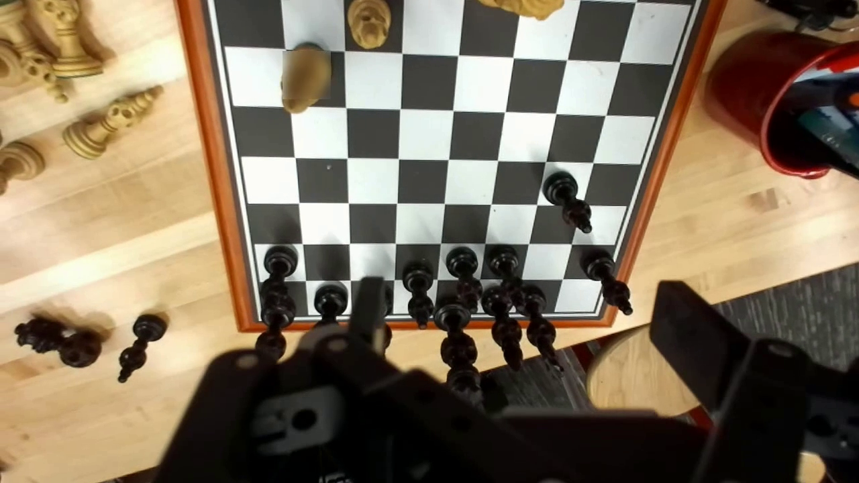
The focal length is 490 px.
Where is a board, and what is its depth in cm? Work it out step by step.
Pixel: (372, 182)
Edges: (209, 165), (666, 165)
Span in the image = 666 - 209 = 457 px
True span ≈ 36.3 cm
Distance from the camera = focal length * true span / span in the image = 490 * 36.3 / 457 = 38.9 cm
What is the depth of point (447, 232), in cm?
42.2
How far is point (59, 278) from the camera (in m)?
0.43
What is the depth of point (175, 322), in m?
0.47
